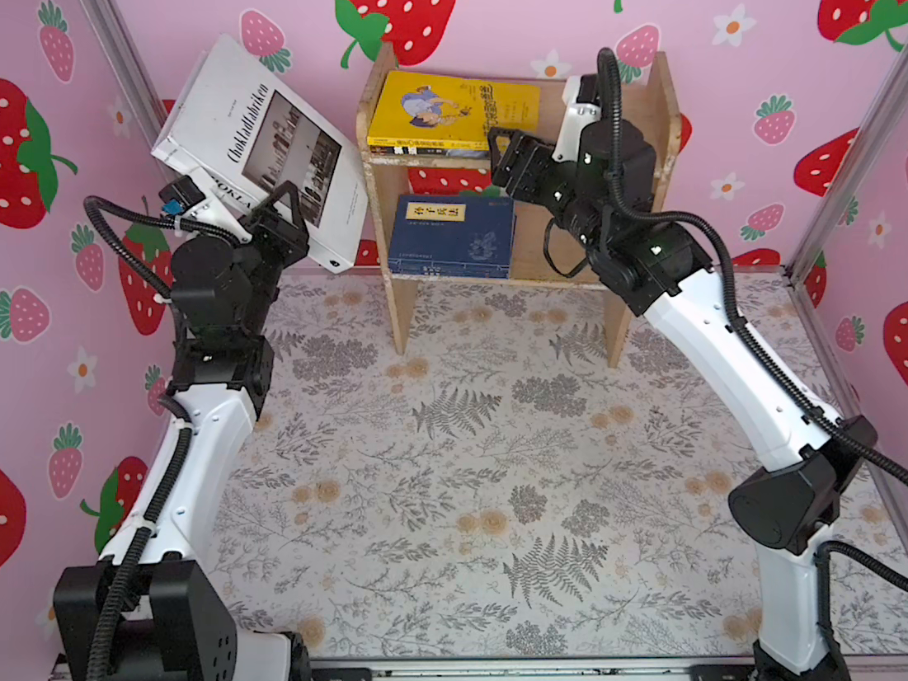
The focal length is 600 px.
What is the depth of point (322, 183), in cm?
77.2
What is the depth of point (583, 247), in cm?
60.4
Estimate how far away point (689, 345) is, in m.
0.547
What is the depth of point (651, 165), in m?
0.543
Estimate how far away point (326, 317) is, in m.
1.169
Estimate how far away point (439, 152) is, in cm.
76.4
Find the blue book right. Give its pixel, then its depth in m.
(431, 237), 0.931 m
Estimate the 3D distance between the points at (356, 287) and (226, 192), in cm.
56.1
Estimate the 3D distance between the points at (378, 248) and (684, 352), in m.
0.506
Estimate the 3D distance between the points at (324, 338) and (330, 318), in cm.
4.6
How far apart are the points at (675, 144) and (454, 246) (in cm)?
34.6
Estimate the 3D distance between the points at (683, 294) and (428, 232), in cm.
49.0
